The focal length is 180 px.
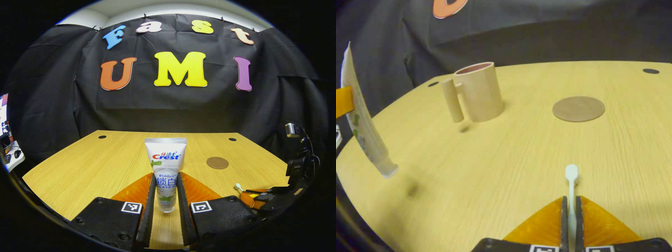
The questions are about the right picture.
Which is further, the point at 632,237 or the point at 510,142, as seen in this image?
the point at 510,142

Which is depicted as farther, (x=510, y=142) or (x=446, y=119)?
(x=446, y=119)

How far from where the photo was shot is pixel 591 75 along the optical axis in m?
0.423

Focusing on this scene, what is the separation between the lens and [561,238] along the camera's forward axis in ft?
0.262

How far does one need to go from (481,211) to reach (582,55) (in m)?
0.632

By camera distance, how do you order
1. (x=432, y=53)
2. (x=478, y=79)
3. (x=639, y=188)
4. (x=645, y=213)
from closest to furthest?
(x=645, y=213), (x=639, y=188), (x=478, y=79), (x=432, y=53)

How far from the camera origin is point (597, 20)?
0.454m

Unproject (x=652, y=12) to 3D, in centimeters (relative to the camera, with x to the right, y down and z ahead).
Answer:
(43.6, -44.8, 32.4)

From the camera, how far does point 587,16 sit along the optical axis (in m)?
0.465

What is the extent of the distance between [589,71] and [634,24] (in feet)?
0.909

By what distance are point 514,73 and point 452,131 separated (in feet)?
1.164

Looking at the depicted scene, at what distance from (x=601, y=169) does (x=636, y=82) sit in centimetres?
31.3

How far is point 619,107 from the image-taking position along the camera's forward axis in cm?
25.6

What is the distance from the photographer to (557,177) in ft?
0.579

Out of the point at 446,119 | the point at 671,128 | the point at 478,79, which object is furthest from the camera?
the point at 446,119

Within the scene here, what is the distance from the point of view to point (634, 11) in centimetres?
36.1

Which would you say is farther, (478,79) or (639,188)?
(478,79)

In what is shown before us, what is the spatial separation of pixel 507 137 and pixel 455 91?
0.389ft

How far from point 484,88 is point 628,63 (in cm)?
51.7

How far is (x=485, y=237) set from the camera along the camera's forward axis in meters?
0.139

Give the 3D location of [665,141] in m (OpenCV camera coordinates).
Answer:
(0.196, 0.026, 0.155)

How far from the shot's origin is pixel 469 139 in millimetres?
289

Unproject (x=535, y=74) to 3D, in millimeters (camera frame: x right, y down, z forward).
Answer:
(91, -179, 526)
